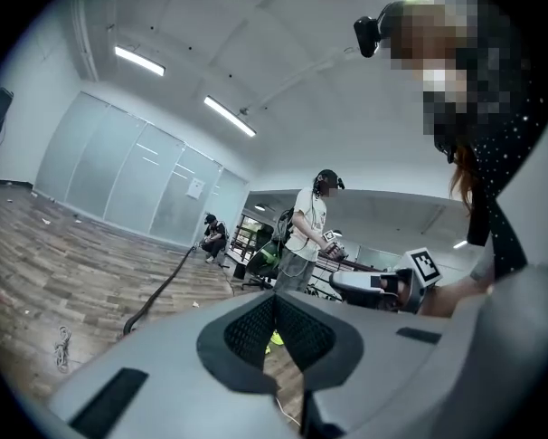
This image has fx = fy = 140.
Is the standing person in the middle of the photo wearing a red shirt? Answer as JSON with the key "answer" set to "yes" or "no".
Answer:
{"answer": "no"}
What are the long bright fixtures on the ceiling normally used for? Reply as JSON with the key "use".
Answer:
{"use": "lighting the room"}
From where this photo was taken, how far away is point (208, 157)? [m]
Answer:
3.30 m
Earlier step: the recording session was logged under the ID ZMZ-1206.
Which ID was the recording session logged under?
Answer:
ZMZ-1206
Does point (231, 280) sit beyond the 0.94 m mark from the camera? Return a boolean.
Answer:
true
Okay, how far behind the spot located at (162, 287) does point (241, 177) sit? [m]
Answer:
2.88 m
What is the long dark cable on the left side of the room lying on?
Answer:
The wood-look floor
